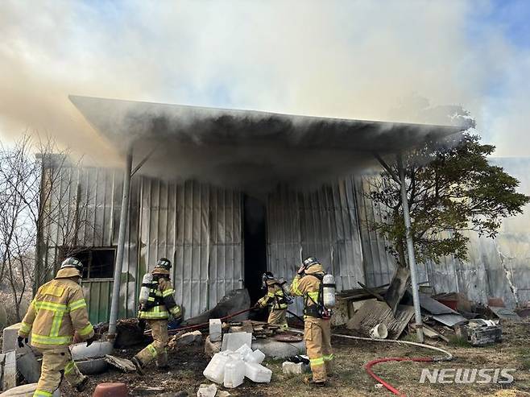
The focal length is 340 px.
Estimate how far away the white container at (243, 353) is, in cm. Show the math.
Endpoints: (239, 356), (251, 347)
Actual size: about 20.9 cm
Apparent size = sqrt((251 - 239)^2 + (356 - 347)^2) = 15 px
Depth = focal length * actual size / apparent size = 340 * 20.9 / 15 = 473.7 cm
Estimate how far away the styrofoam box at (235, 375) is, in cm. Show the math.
Endpoints: (234, 359), (234, 388)
Actual size: about 38.2 cm
Apparent size = 388 - 359 = 29 px
Depth = focal length * actual size / apparent size = 340 * 38.2 / 29 = 447.9 cm
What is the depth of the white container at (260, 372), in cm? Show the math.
Endpoints: (245, 372), (272, 372)
Actual size: about 36.8 cm
Apparent size = 272 - 245 = 27 px
Depth = focal length * actual size / apparent size = 340 * 36.8 / 27 = 463.4 cm
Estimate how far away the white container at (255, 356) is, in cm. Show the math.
Endpoints: (245, 356), (265, 356)
Actual size: about 29.3 cm
Apparent size = 265 - 245 = 20 px
Depth = focal length * actual size / apparent size = 340 * 29.3 / 20 = 498.1 cm
